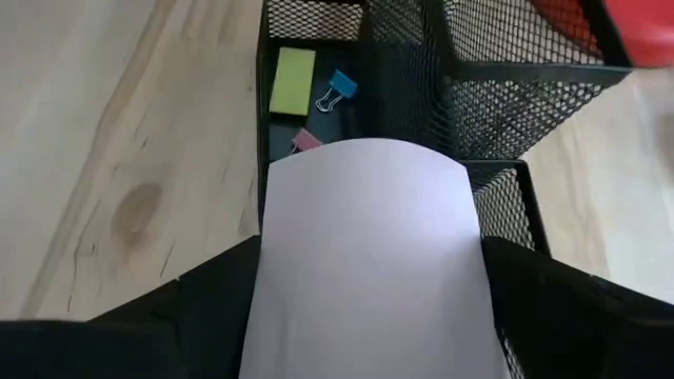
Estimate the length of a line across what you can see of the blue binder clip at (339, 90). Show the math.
Physical size ≈ 2.4 cm
Edge pixels: (326, 112), (348, 77)
Size in the image = √((348 - 326)² + (112 - 77)²) = 41 px
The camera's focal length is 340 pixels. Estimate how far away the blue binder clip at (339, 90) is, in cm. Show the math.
Distance from the camera = focal length · physical size / size in the image = 340 · 2.4 / 41 = 19.9 cm
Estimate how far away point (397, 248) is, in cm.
8.9
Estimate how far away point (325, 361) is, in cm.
7.9
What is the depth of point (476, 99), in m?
0.10
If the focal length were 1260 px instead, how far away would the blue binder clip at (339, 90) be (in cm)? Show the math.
Distance from the camera = focal length · physical size / size in the image = 1260 · 2.4 / 41 = 73.8 cm
